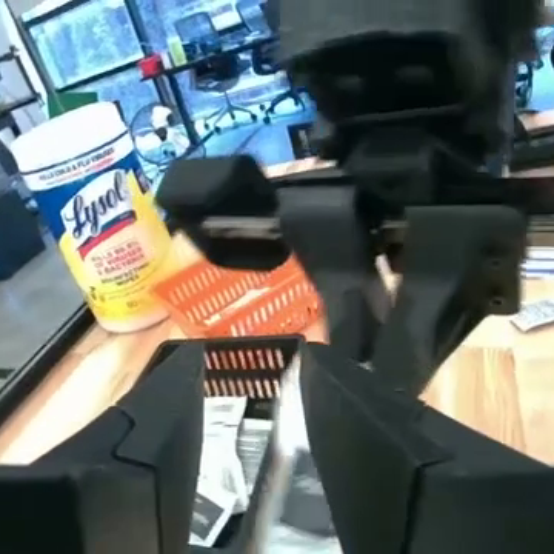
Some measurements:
Query: Would a 80 mm advance of the TCP along its approach vector fall short of the white packet seen at (225,451)? Answer yes or no.
Result: yes
Query: Lining up with the white packet seen at (225,451) — what's the left/right and up/down move for the gripper?
Result: left: 1 mm and down: 154 mm
